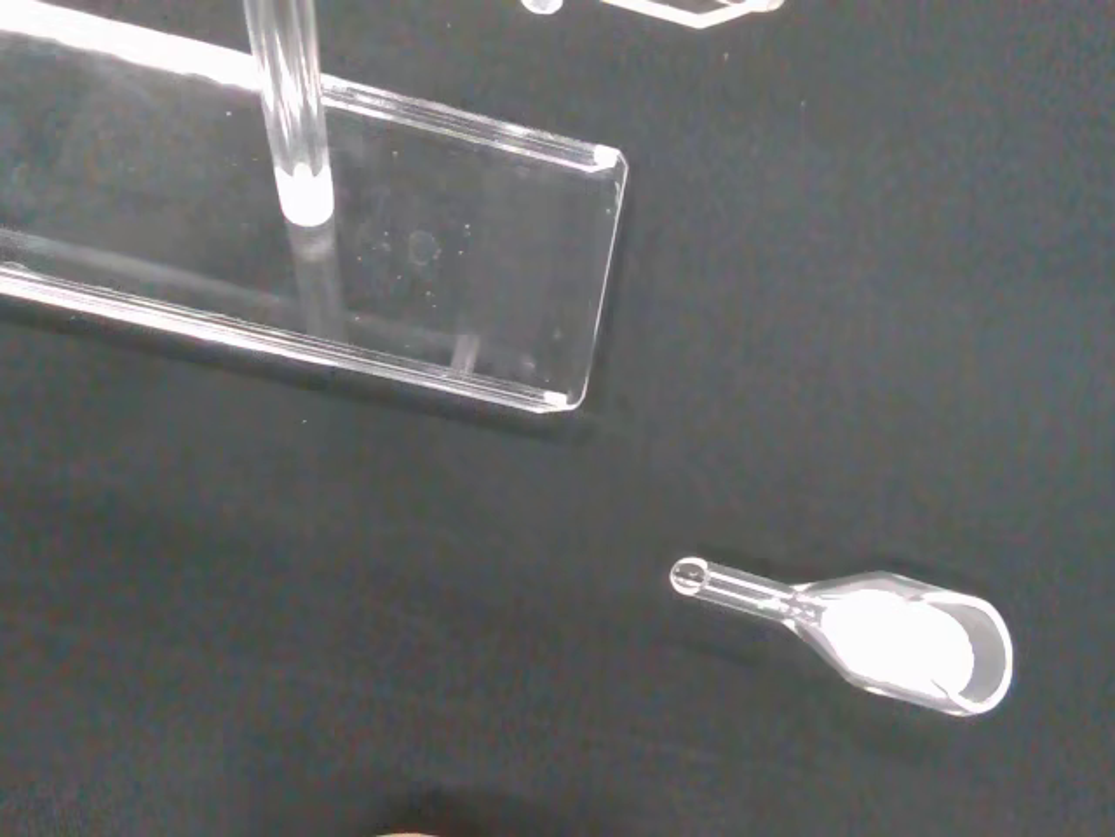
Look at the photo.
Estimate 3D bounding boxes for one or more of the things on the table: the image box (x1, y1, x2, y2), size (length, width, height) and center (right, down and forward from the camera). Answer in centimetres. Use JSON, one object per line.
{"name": "clear plastic scoop", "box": [671, 558, 1012, 717], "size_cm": [10.3, 3.4, 1.6], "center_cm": [8.7, 6.2, 32.7]}

